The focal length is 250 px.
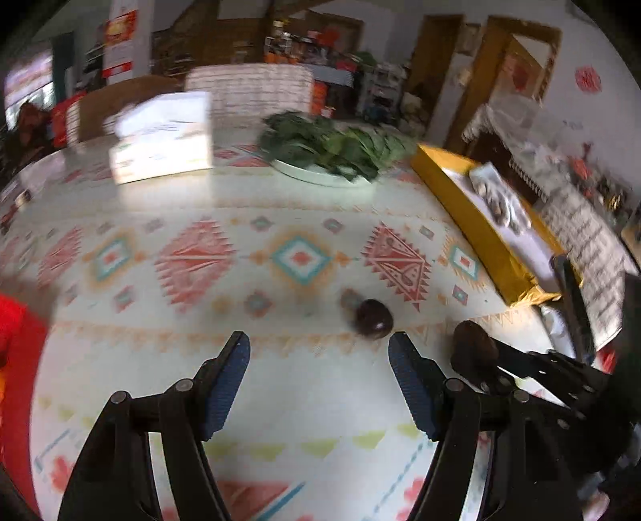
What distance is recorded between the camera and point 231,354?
9.1 cm

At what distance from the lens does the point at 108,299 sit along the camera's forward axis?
14.4cm

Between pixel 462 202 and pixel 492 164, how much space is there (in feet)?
4.451

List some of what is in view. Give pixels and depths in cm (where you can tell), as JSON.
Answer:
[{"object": "held oval fruit", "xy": [473, 353], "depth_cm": 13.8}, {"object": "red tray", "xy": [15, 320]}]

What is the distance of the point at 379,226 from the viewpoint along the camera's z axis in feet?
0.836

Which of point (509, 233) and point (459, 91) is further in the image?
point (459, 91)

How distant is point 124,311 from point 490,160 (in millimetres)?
1736

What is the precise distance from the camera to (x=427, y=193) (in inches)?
13.23

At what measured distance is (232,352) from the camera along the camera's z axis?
9.2cm

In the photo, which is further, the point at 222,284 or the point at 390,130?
the point at 390,130

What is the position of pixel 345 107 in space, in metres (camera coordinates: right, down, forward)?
(0.381, -2.373, 3.018)

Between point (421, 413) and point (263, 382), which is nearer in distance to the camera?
point (421, 413)

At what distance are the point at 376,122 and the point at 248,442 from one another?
3839 millimetres

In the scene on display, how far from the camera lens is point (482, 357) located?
0.435 ft

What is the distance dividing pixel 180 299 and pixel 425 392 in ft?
0.545

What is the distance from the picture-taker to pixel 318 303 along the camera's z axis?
18.1 cm

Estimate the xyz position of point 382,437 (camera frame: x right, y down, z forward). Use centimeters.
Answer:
(3.9, 10.3, 12.3)

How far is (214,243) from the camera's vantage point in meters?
0.202
